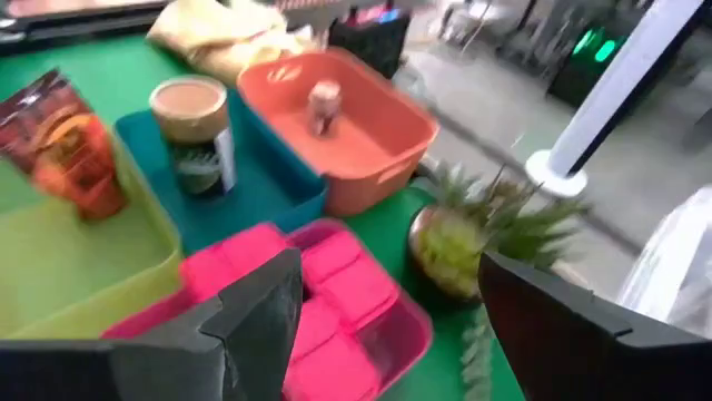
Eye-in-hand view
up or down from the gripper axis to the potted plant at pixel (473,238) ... Down
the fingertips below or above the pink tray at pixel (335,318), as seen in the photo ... Above
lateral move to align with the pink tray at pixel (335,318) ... 2.7 cm left
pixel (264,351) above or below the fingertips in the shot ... Below
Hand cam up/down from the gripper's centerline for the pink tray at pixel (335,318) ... Down
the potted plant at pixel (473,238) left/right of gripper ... Right
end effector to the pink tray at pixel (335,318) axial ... 8.7 cm
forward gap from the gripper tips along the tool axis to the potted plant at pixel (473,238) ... 17.1 cm
